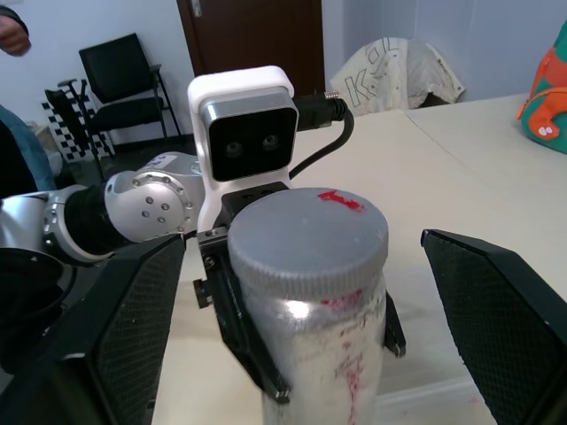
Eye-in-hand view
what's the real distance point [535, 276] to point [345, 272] approximately 1.6 in
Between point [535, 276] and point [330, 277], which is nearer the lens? point [535, 276]
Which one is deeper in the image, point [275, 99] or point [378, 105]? point [378, 105]
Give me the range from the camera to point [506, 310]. approximately 2.6 in
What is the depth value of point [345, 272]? approximately 3.6 in
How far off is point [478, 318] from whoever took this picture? approximately 3.0 in
